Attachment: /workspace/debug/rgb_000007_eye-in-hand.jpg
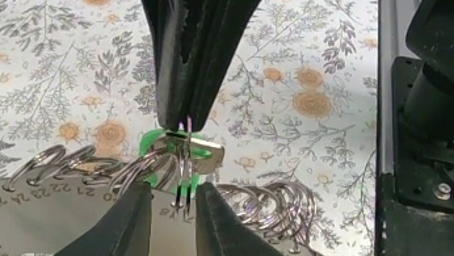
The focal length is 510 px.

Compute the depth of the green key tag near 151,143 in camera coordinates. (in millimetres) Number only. 155
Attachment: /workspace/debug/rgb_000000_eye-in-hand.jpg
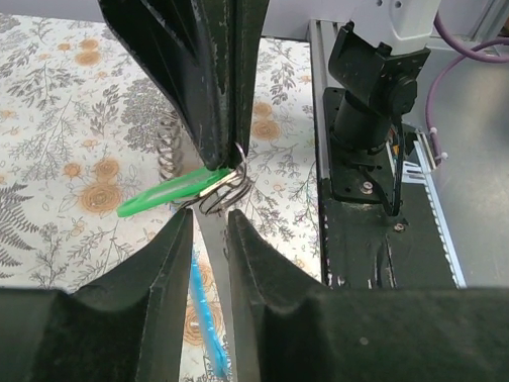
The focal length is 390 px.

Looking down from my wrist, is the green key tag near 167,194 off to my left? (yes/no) Yes
